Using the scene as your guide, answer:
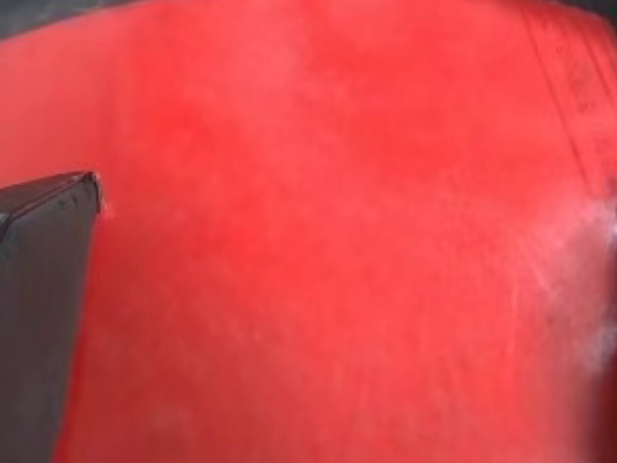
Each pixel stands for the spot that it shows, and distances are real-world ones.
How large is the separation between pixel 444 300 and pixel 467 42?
37 millimetres

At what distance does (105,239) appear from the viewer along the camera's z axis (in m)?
0.11

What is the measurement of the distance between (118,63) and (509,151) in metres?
0.06

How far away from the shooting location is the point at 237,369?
0.10 m

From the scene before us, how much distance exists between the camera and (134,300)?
10.3 centimetres

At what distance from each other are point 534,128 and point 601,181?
0.43 inches

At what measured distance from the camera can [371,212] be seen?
107mm

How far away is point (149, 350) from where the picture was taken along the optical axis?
0.10 metres

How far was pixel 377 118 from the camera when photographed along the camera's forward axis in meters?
0.11

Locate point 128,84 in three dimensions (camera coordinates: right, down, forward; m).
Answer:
(-0.025, -0.020, 0.114)

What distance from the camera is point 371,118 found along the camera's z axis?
112mm

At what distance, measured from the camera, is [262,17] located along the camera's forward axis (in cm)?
11.7

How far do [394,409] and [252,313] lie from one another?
0.02 m

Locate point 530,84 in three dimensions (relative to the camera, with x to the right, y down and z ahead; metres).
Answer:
(0.030, -0.020, 0.112)

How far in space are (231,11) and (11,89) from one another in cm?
3.3

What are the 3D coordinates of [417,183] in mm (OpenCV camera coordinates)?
(14, -6, 109)

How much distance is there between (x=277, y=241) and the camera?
0.346ft

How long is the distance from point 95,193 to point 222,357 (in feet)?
0.09
